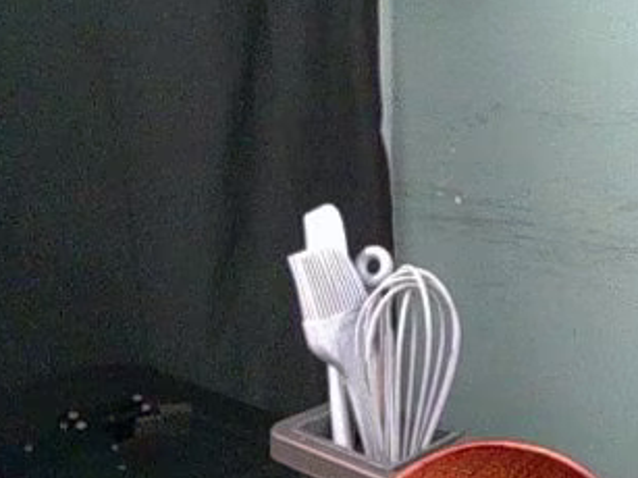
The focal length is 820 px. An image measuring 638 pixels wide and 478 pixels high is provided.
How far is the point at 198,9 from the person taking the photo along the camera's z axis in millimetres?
886

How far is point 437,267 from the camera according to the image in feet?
3.248

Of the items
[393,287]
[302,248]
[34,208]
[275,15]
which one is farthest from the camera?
[302,248]

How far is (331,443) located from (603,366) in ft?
1.902

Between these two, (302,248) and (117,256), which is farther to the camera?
(302,248)

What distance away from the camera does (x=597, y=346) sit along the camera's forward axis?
0.859 meters

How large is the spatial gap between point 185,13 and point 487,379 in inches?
20.98

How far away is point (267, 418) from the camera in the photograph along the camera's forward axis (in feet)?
2.595

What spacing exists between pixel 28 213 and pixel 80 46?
17.1 centimetres

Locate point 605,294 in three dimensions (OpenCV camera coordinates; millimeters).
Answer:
(307, 59, 843)

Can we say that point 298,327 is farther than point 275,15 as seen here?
Yes

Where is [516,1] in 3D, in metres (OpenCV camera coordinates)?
(0.213, -0.257, 0.864)

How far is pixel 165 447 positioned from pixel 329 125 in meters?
0.415

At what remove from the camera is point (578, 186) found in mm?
846

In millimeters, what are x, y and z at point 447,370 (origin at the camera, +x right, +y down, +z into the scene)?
(59, 61, 371)

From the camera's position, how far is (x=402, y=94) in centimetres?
98.9

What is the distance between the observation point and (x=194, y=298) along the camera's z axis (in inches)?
37.79

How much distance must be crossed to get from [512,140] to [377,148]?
0.566ft

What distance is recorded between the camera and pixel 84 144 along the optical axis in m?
0.862

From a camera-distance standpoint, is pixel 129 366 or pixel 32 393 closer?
pixel 32 393

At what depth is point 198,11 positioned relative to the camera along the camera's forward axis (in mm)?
886

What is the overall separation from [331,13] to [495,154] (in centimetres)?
24.8

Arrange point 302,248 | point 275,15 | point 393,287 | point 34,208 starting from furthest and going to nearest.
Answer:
point 302,248 > point 275,15 > point 34,208 > point 393,287
